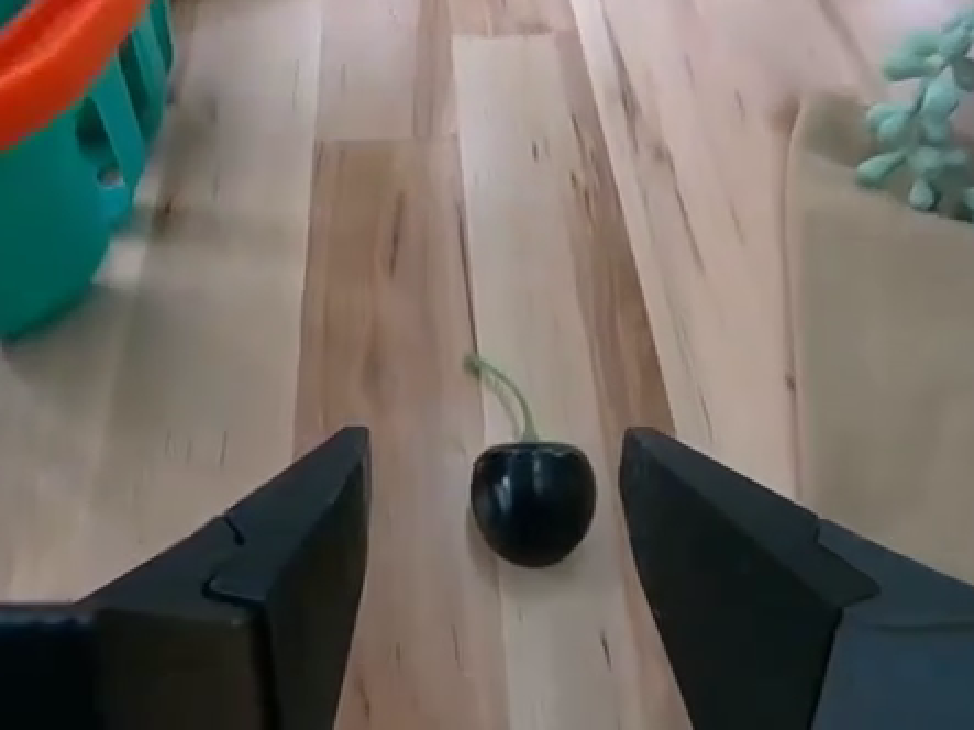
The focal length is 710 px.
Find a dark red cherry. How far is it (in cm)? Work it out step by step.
Position in the image: (533, 502)
Edge pixels: (473, 462), (585, 456)
Apparent span = √((585 - 473)² + (462 - 456)²) = 112 px
True span ≈ 2.2 cm
Distance = focal length × true span / apparent span = 710 × 2.2 / 112 = 13.9 cm
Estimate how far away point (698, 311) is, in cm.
18.3
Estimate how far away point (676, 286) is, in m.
0.187
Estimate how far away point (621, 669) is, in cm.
13.8
